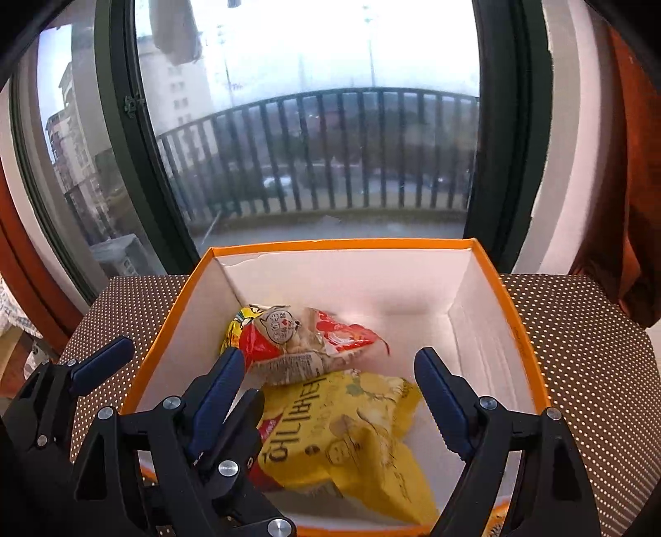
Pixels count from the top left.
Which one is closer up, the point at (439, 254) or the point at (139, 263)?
The point at (439, 254)
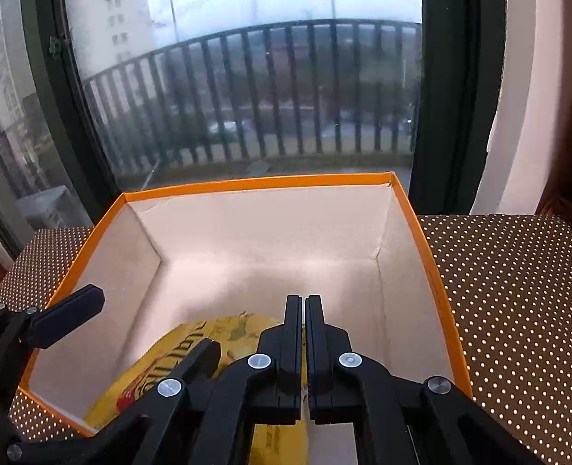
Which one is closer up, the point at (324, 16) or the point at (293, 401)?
The point at (293, 401)
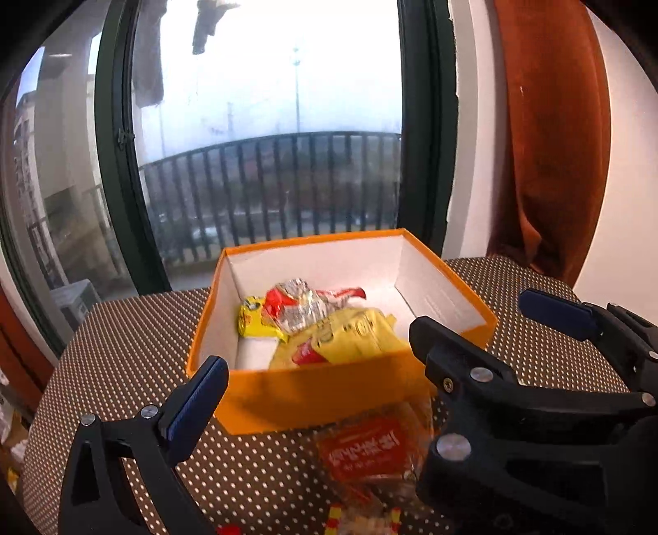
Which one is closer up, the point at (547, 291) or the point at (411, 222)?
The point at (547, 291)
